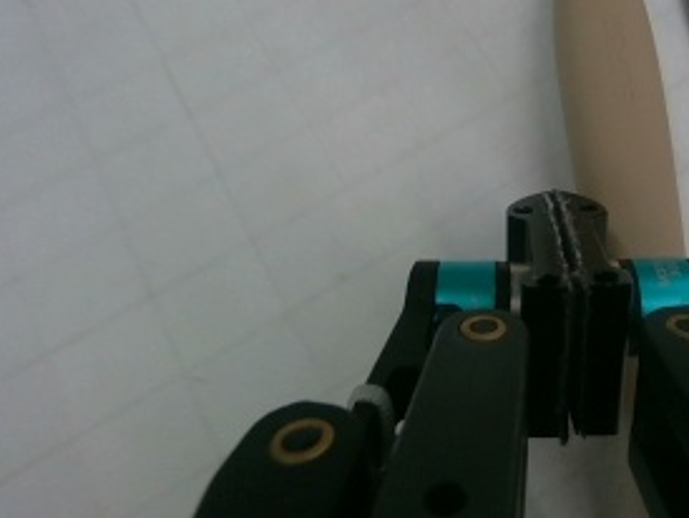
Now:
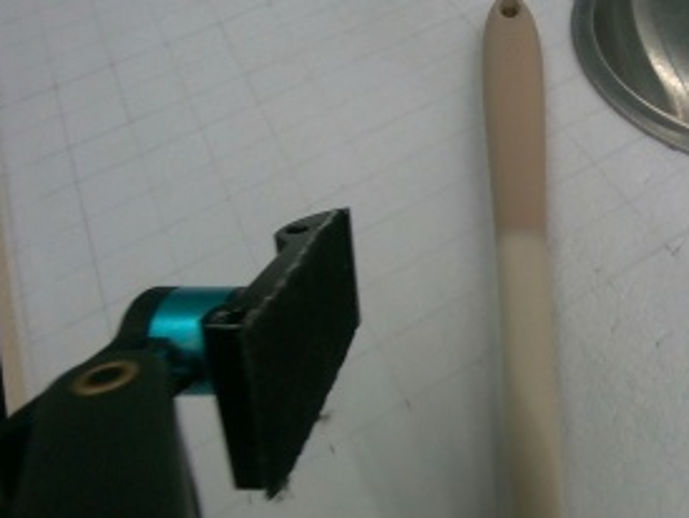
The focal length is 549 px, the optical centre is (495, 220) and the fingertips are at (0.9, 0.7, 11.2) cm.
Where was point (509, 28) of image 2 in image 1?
out of view
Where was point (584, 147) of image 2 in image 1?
out of view
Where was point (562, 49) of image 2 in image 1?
[669, 22]
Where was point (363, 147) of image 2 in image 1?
[370, 199]
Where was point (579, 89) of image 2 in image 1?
out of view
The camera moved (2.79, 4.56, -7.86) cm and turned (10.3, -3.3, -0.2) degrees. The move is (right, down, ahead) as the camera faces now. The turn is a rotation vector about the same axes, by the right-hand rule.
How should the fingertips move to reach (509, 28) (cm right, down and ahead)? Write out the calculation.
Match in image 1: out of view, so can't triangulate
Depth by eye ≈ 21.7 cm
Right of the camera = (x − centre x) × depth / focal length = (509 − 495) × 21.7 / 549 = 0.6 cm
Down from the camera = (y − centre y) × depth / focal length = (28 − 220) × 21.7 / 549 = -7.6 cm
From the fingertips = (right, down, depth) − fingertips = (0.6, -7.6, 21.7) − (0.9, 0.7, 11.2) = (-0.3, -8.3, 10.5) cm
Is that point where the fingertips would close? no
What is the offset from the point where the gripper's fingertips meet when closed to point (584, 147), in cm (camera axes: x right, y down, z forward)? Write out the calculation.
Match in image 1: out of view, so can't triangulate
Depth by eye ≈ 20.2 cm
Right of the camera = (x − centre x) × depth / focal length = (584 − 495) × 20.2 / 549 = 3.3 cm
Down from the camera = (y − centre y) × depth / focal length = (147 − 220) × 20.2 / 549 = -2.7 cm
From the fingertips = (right, down, depth) − fingertips = (3.3, -2.7, 20.2) − (0.9, 0.7, 11.2) = (2.4, -3.4, 9.0) cm
Is that point where the fingertips would close? no
